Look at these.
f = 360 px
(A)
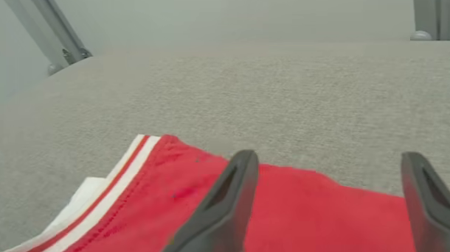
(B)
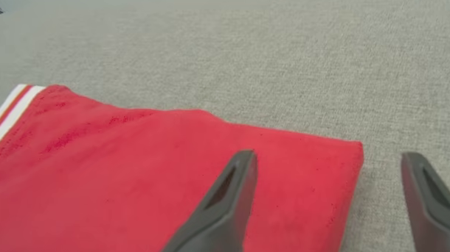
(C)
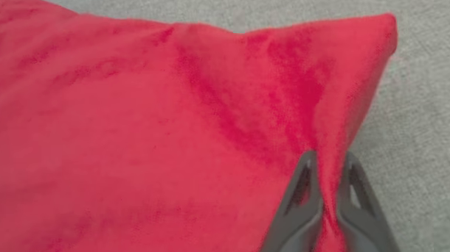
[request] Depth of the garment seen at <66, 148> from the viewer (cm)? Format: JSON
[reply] {"result_cm": 13.0}
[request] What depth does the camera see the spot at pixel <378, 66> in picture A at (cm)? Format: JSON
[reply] {"result_cm": 32.8}
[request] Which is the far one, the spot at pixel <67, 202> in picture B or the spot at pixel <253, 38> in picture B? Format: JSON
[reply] {"result": "spot at pixel <253, 38> in picture B"}
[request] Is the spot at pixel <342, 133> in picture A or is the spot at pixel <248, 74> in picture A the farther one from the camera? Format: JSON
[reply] {"result": "spot at pixel <248, 74> in picture A"}
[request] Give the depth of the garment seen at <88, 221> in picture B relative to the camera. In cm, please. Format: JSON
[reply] {"result_cm": 15.9}
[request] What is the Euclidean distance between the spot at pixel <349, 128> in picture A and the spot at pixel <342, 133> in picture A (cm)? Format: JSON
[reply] {"result_cm": 0.7}
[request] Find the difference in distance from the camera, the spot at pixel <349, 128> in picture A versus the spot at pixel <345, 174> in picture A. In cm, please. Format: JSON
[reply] {"result_cm": 3.8}
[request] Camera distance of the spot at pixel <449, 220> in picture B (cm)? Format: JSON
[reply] {"result_cm": 7.1}
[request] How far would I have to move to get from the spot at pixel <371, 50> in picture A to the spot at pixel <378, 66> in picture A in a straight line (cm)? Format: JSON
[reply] {"result_cm": 2.6}
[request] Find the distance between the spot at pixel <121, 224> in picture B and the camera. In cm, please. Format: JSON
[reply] {"result_cm": 15.2}
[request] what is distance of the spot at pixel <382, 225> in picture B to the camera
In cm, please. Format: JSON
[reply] {"result_cm": 13.8}
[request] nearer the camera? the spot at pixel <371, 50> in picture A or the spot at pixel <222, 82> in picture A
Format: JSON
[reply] {"result": "spot at pixel <371, 50> in picture A"}
